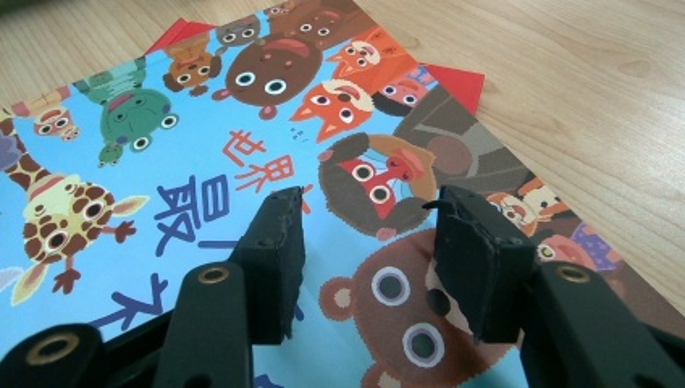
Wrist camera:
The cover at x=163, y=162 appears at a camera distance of 5.4 in.
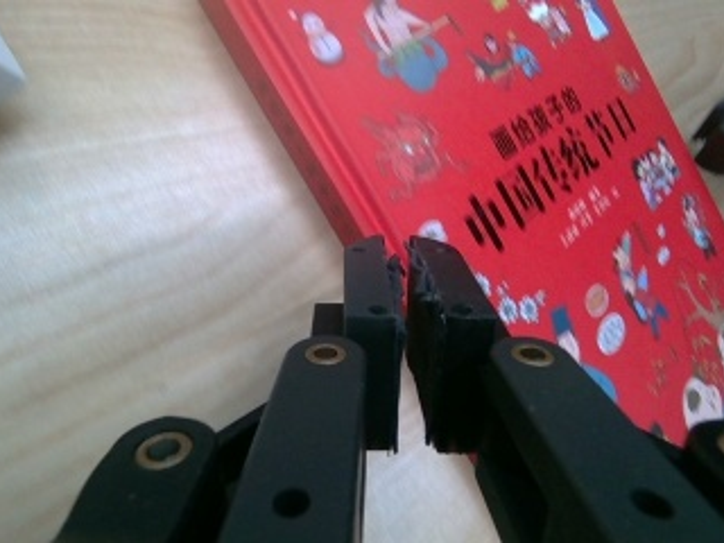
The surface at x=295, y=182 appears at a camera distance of 5.1 in.
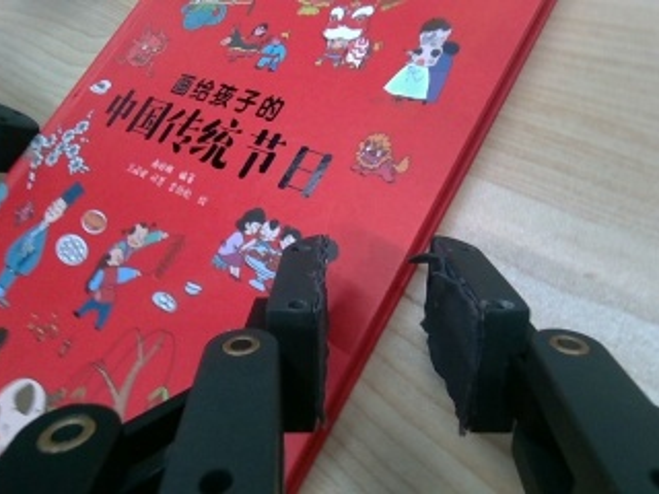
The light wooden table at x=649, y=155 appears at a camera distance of 4.4 in.
